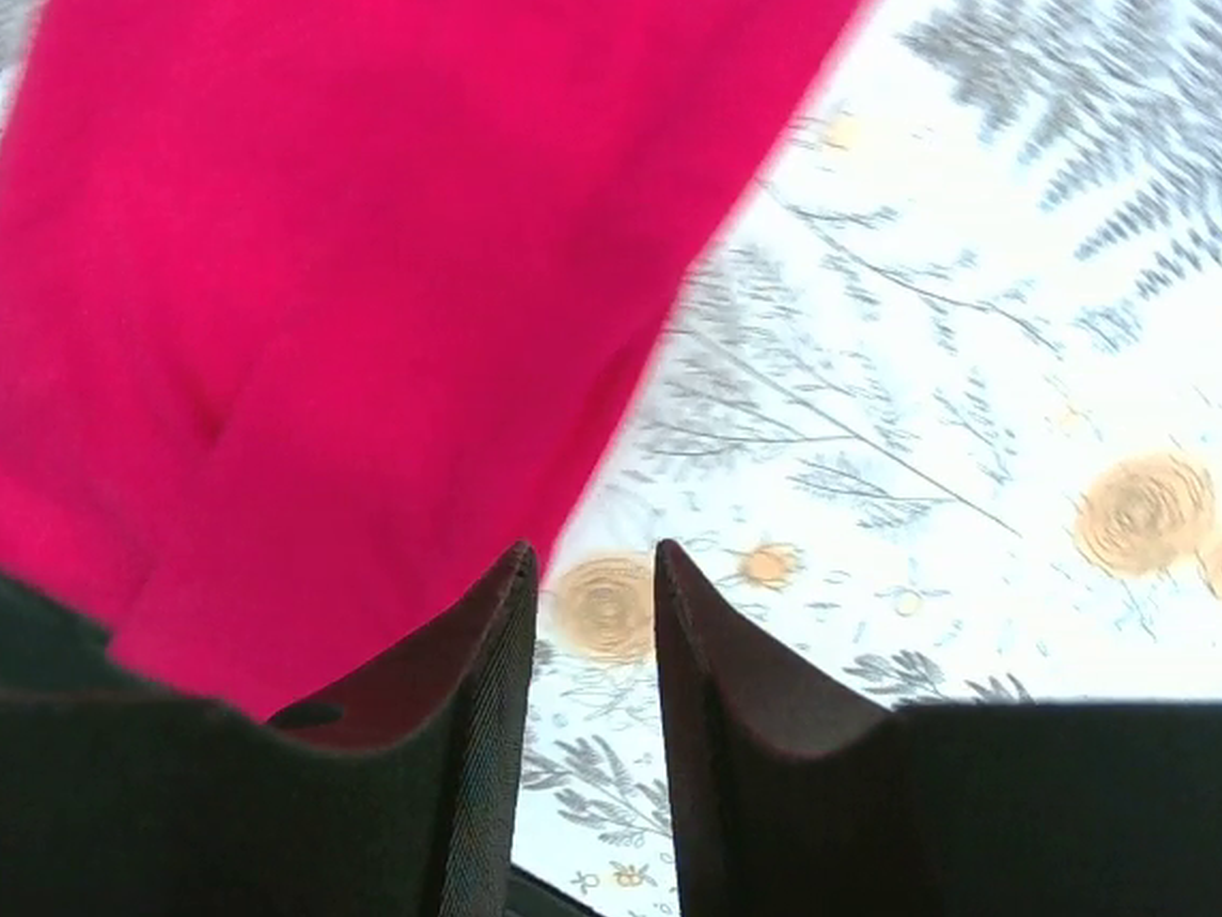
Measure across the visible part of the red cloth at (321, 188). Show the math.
True span ~ 19.7 cm
Endpoints: (40, 27), (639, 370)
Span in pixels = sqrt((639 - 40)**2 + (370 - 27)**2) = 690 px
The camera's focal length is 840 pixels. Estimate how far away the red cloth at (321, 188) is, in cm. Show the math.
Distance from the camera = focal length * true span / span in pixels = 840 * 19.7 / 690 = 24.0 cm
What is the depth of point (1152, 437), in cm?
25.5
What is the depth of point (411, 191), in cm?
23.9
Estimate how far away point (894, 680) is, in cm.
28.4
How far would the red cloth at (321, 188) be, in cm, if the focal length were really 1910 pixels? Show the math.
Distance from the camera = focal length * true span / span in pixels = 1910 * 19.7 / 690 = 54.5 cm
